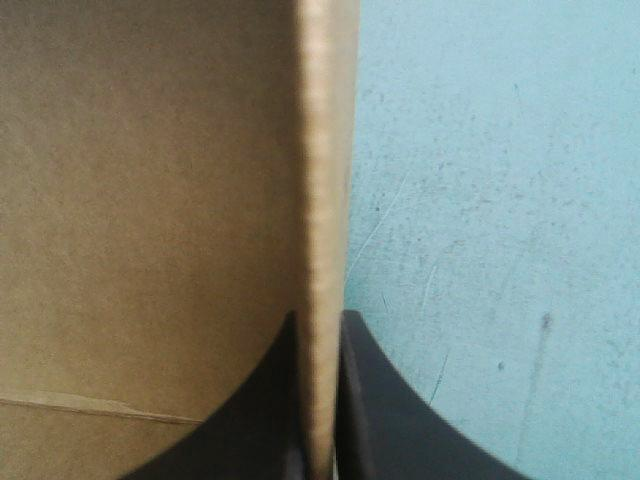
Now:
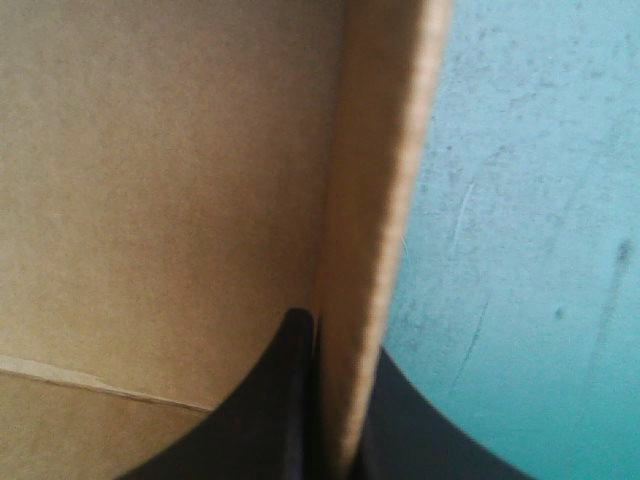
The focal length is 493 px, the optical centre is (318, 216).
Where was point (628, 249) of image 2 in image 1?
[549, 320]
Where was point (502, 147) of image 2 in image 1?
[456, 241]
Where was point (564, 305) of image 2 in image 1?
[504, 360]
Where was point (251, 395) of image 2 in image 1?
on the gripper
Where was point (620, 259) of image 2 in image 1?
[543, 327]
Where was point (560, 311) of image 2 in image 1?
[501, 365]
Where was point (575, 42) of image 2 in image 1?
[503, 174]
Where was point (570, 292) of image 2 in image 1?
[508, 350]
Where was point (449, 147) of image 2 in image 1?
[419, 239]
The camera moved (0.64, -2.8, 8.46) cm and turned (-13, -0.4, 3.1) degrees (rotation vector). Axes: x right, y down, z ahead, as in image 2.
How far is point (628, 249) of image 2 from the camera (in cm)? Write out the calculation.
Match in image 1: (549, 320)
Lens distortion: small
Without the rotation = (549, 320) rotated by (13, 0.4, -3.1) degrees = (551, 194)
Shift in x = 551 - 628 = -77 px
Pixels from centre = 551 - 318 = 233 px
Depth = (focal length * move right - pixels from centre * move ahead) / shift = (493 * 0.64 - 233 * 8.46) / (-77) = (315.52 - 1971.18) / (-77) = -1655.66 / (-77) = 21.5 cm
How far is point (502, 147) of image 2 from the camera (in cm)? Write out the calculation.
Match in image 1: (456, 241)
Lens distortion: small
Without the rotation = (456, 241) rotated by (13, 0.4, -3.1) degrees = (460, 120)
Shift in x = 460 - 502 = -42 px
Pixels from centre = 460 - 318 = 142 px
Depth = (focal length * move right - pixels from centre * move ahead) / shift = (493 * 0.64 - 142 * 8.46) / (-42) = (315.52 - 1201.32) / (-42) = -885.8 / (-42) = 21.1 cm
